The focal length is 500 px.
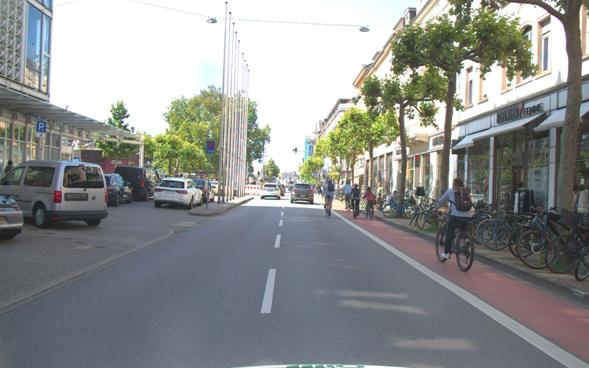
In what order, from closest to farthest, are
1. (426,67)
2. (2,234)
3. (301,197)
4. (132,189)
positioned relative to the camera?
(2,234) < (426,67) < (132,189) < (301,197)

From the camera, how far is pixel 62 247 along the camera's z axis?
1071cm

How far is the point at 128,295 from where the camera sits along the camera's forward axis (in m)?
6.78

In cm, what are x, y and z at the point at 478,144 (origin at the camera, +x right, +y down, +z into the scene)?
(995, -195, 2751)

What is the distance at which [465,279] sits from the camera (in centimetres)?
870

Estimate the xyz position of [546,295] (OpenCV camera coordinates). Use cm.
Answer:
(385, 169, 769)

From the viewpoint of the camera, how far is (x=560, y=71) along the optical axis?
18966 mm

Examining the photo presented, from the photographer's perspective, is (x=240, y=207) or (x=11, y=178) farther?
(x=240, y=207)

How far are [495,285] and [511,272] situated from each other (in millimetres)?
1819

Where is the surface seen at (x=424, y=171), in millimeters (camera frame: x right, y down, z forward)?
(9391, -647, 37182)

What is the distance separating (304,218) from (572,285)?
1520cm

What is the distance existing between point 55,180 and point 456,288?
10.7 m

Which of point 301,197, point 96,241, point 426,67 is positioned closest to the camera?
point 96,241

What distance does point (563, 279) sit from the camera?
846 cm

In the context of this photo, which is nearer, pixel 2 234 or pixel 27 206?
pixel 2 234

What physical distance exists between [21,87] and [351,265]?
2049 cm

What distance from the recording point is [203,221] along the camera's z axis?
1970 cm

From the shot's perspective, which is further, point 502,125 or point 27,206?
point 502,125

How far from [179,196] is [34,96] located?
866 cm

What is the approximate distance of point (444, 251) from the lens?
10.7 m

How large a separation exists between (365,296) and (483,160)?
23.2m

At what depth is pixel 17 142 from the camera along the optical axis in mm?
24875

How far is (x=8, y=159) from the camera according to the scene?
80.0ft
